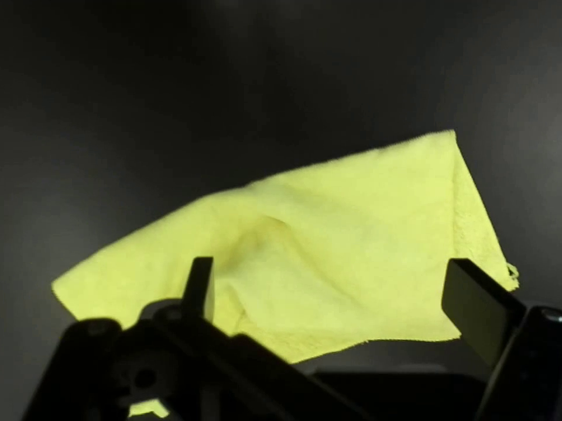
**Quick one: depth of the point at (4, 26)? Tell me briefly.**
Roughly 35.4 centimetres from the viewpoint.

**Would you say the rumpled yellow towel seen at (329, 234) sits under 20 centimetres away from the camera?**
no

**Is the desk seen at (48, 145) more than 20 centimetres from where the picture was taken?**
yes

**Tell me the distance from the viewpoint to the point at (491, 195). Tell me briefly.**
35.3 centimetres.

